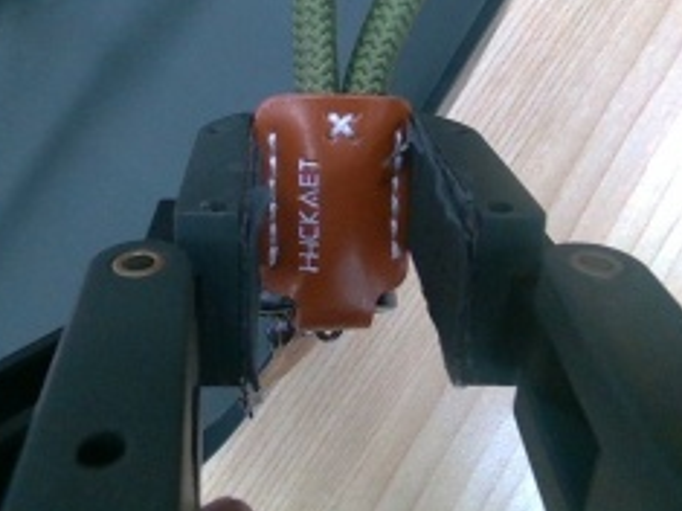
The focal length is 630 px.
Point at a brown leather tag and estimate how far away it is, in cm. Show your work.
Pixel: (329, 137)
Endpoints: (332, 97), (332, 329)
Apparent span = 329 - 97 = 232 px
True span ~ 3.8 cm
Depth = focal length * true span / apparent span = 630 * 3.8 / 232 = 10.3 cm
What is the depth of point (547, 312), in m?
0.072
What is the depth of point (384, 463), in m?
0.211
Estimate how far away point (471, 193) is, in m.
0.082
